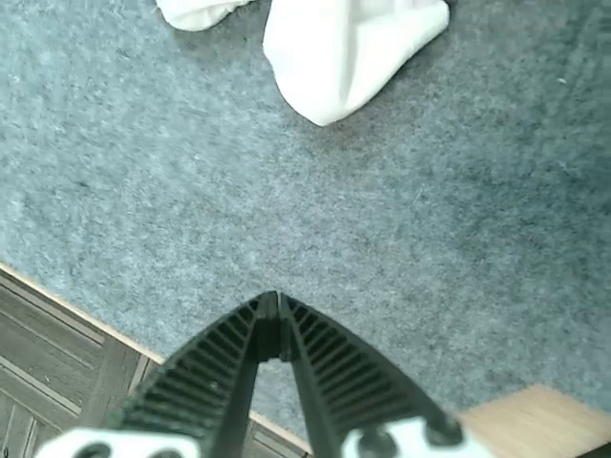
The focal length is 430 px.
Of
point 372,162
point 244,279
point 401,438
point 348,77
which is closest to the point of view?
point 401,438

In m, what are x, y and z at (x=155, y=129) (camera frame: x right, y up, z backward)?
(-0.085, 0.058, -0.247)

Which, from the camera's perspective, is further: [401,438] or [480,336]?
[480,336]

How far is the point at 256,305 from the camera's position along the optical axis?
0.423ft

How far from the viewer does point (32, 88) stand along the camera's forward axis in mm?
268

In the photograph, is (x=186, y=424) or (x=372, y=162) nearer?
(x=186, y=424)

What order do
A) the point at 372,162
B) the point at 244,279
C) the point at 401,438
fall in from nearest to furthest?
1. the point at 401,438
2. the point at 372,162
3. the point at 244,279

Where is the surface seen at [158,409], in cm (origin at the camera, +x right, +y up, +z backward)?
(-2.8, -3.5, -8.4)

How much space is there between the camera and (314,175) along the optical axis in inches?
8.78

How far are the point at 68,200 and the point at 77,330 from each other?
1053 millimetres

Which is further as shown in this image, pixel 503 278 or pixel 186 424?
pixel 503 278

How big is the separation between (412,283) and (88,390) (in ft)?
4.030

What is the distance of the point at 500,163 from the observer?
19.7cm

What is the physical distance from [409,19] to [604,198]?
0.115m

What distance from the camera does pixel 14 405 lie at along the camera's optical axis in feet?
4.173

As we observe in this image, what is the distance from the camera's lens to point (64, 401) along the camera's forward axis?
3.961 ft

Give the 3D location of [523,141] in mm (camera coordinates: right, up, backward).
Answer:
(98, 40, -193)

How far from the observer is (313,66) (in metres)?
0.189

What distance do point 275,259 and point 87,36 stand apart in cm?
17.1

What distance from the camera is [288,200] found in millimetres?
229

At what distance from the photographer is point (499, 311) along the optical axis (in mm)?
205

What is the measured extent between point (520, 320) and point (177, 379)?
0.169m
